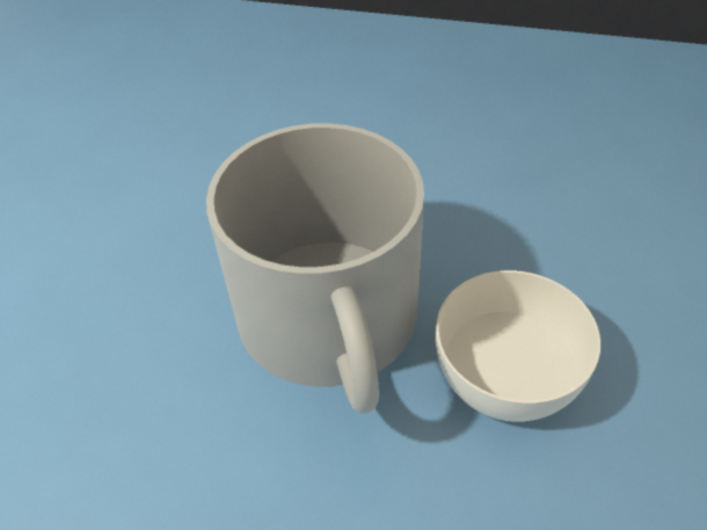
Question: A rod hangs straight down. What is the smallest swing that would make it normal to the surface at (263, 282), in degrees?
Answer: 90 degrees

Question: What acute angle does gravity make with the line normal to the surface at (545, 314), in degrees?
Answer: 68 degrees

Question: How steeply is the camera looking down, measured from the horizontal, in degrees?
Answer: 49 degrees

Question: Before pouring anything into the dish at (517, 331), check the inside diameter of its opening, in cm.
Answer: 7 centimeters

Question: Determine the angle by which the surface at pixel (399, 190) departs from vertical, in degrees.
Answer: 0 degrees

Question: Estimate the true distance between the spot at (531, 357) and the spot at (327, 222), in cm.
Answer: 12 centimeters

